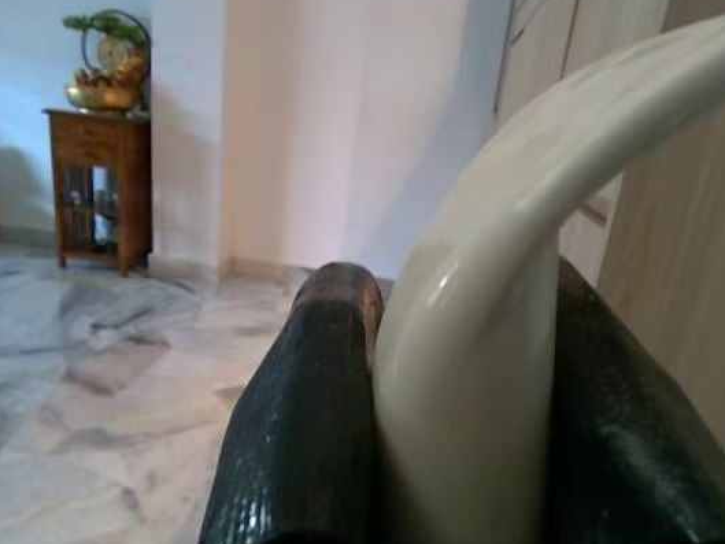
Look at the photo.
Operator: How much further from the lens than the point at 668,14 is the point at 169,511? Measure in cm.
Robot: around 66.8 centimetres
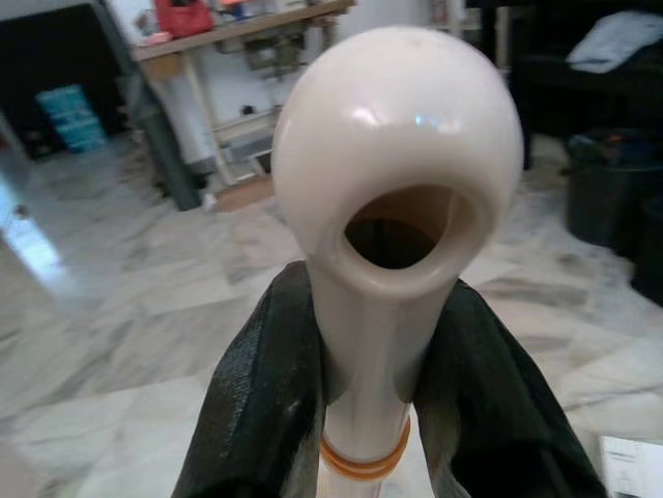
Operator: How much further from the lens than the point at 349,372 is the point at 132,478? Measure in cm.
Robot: around 79.0 centimetres
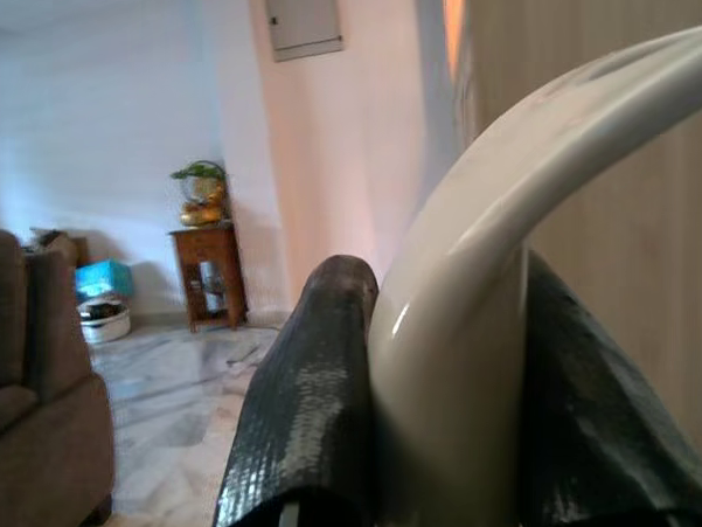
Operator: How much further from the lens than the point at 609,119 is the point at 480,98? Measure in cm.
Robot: around 82.8 centimetres
